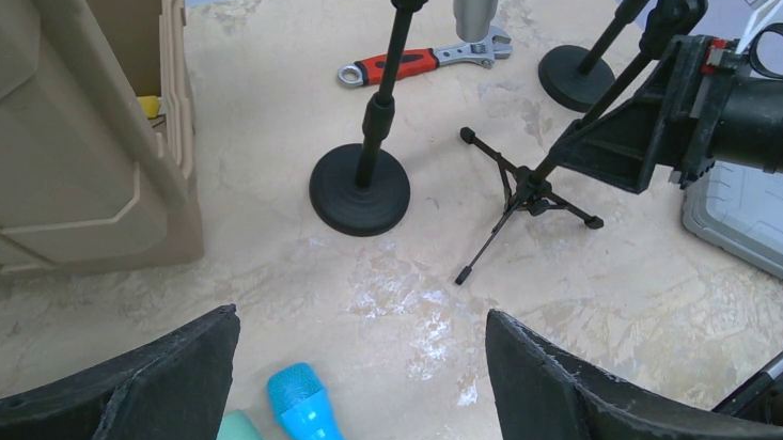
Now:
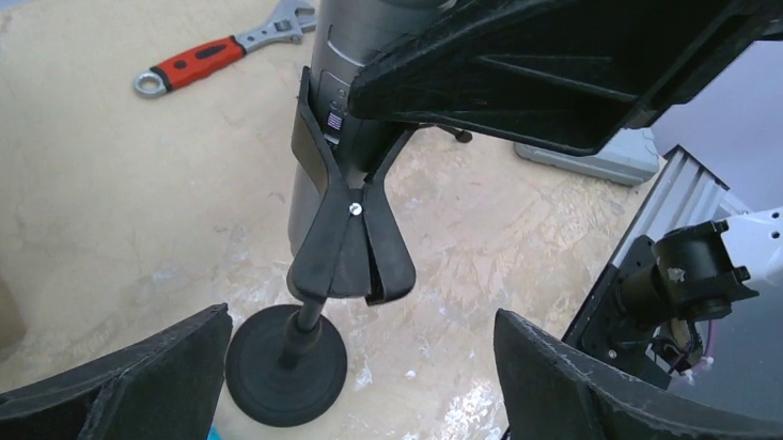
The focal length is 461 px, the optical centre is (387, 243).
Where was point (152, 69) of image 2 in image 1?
[356, 63]
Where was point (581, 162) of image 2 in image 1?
[755, 252]
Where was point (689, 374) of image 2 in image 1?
out of view
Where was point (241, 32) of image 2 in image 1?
[439, 47]
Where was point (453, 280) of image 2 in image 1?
[581, 331]
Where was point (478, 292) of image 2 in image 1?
[604, 351]
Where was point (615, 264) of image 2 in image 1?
[771, 374]
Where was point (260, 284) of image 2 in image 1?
[397, 276]
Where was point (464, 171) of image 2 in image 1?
[620, 227]
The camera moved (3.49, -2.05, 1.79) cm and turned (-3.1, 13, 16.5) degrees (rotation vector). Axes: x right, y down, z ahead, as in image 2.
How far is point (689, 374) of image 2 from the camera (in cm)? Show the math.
Match in image 1: out of view, so can't triangulate
Depth by eye ≈ 52.7 cm
